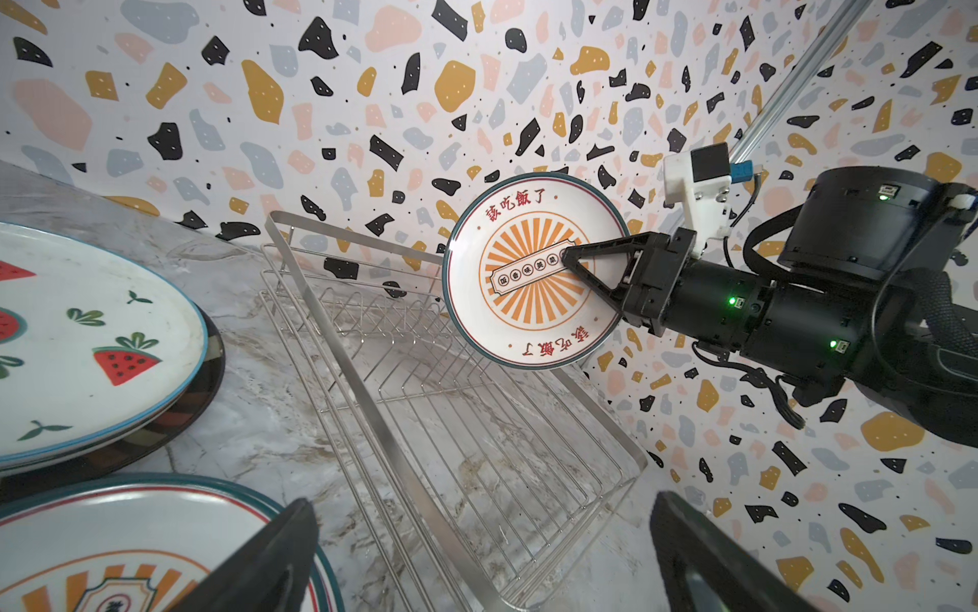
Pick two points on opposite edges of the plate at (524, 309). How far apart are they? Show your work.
Real span ≈ 17.8 cm
Edges: (522, 368), (544, 172)
Span in the image = sqrt((544 - 522)^2 + (368 - 172)^2) = 197 px
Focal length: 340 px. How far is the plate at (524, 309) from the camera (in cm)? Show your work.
Depth = focal length * real span / span in the image = 340 * 17.8 / 197 = 30.7 cm
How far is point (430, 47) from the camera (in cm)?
47.2
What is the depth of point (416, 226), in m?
0.605
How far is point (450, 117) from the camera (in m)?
0.531
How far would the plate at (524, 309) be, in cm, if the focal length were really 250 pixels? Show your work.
Depth = focal length * real span / span in the image = 250 * 17.8 / 197 = 22.6 cm
